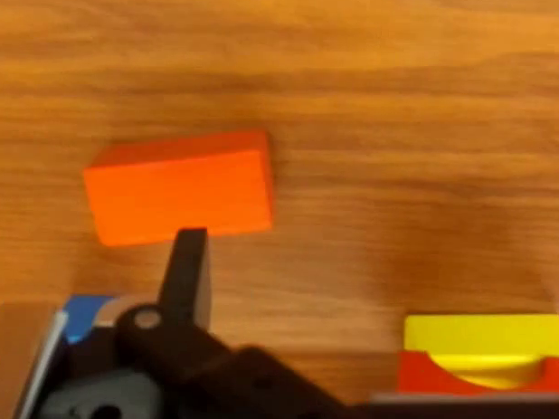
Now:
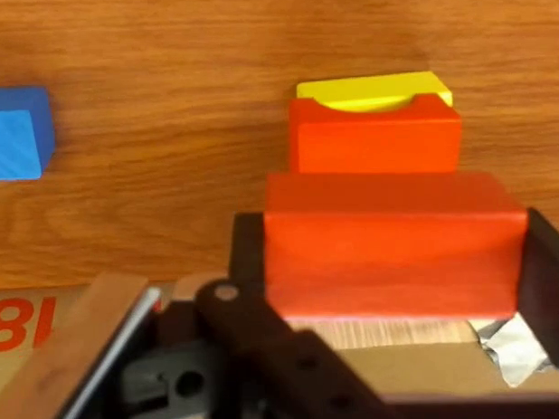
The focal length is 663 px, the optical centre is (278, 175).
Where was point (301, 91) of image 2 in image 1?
[410, 330]
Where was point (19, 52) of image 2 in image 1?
[116, 263]
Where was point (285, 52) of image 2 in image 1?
[394, 282]
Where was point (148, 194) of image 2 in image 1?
hidden
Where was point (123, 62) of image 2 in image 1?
[221, 280]
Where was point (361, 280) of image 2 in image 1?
out of view
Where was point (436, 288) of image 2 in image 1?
out of view
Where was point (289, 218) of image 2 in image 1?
out of view
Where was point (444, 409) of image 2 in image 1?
on the gripper
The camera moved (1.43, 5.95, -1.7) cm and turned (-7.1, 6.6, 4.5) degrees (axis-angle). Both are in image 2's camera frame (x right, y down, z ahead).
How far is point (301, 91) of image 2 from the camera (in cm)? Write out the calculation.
Same point in image 1: (410, 330)
Lens distortion: small
Corrected for the turn = (410, 330) rotated by (7.1, -6.6, -4.5) degrees = (338, 236)
Parallax in y = 236 − 91 = 145 px
Pixels from centre = 236 − 175 = 61 px
Depth = (focal length × move down − pixels from centre × move ahead) / parallax = (663 × 5.95 − 61 × (-1.7)) / 145 = (3944.85 − (-103.7)) / 145 = 4048.55 / 145 = 27.9 cm
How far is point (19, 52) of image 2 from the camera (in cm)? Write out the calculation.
Same point in image 1: (116, 263)
Lens distortion: small
Corrected for the turn = (116, 263) rotated by (7.1, -6.6, -4.5) degrees = (39, 198)
Parallax in y = 198 − 52 = 146 px
Pixels from centre = 198 − 175 = 23 px
Depth = (focal length × move down − pixels from centre × move ahead) / parallax = (663 × 5.95 − 23 × (-1.7)) / 146 = (3944.85 − (-39.1)) / 146 = 3983.95 / 146 = 27.3 cm
